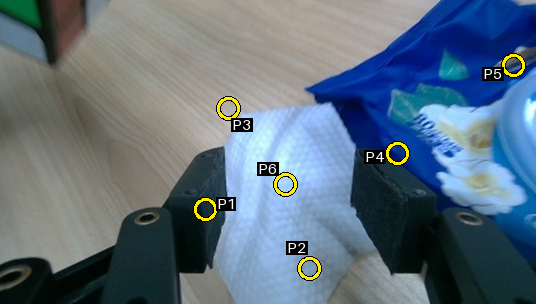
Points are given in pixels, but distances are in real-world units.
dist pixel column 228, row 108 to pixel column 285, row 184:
8 centimeters
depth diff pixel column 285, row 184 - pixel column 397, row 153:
2 centimeters
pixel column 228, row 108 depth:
18 centimeters
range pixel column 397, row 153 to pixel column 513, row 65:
9 centimeters
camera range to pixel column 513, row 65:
14 centimeters
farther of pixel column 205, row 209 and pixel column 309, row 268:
Pixel column 309, row 268
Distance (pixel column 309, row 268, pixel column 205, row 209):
7 centimeters
